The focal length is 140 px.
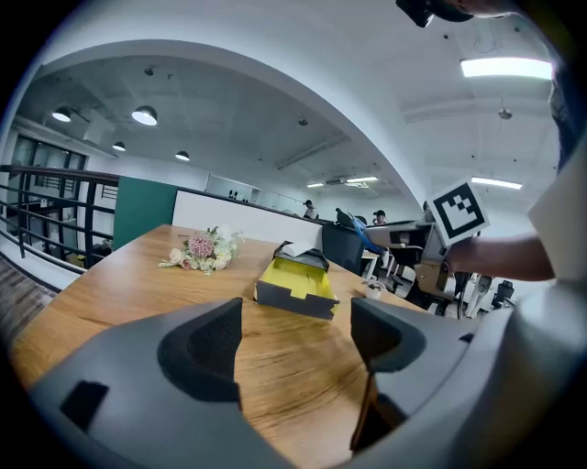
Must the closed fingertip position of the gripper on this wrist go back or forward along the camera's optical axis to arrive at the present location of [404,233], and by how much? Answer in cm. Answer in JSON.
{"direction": "forward", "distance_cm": 6.0}

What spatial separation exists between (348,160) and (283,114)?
7.636 feet

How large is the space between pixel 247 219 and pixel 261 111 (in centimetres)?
319.0

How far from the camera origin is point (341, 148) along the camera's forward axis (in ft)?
10.94

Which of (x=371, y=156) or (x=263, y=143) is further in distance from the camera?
(x=263, y=143)

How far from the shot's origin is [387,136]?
5.239ft

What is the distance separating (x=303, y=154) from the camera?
4055 mm

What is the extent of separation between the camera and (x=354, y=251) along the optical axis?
1.25 m

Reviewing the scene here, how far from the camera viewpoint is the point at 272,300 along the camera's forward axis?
0.29 metres

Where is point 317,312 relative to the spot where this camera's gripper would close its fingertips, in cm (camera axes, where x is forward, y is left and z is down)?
(17.5, -4.1, 12.4)

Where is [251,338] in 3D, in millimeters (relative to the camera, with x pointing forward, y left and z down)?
(188, 72, 170)

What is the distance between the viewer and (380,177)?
3906 millimetres

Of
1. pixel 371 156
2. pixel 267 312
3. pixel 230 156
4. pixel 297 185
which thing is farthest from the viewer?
pixel 297 185

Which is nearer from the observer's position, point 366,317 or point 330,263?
point 366,317

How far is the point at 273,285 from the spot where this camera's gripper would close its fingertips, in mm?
193

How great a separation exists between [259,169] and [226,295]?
18.313ft

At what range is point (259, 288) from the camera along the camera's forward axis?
0.28 metres

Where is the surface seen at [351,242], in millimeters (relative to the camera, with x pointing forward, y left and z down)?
(1238, -519, 76)

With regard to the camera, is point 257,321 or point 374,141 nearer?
point 257,321

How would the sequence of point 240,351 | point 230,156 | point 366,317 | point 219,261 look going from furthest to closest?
point 230,156 > point 219,261 > point 240,351 > point 366,317

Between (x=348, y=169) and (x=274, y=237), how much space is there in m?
4.51

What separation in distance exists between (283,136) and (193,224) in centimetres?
384.1

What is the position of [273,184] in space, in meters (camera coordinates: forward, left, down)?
(5.275, 0.881, -1.976)

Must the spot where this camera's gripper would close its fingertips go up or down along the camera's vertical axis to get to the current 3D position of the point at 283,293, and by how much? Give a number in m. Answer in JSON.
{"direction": "down", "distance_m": 0.075}

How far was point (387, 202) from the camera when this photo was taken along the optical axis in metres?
4.37

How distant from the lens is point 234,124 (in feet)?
9.83

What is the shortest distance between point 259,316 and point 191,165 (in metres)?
5.74
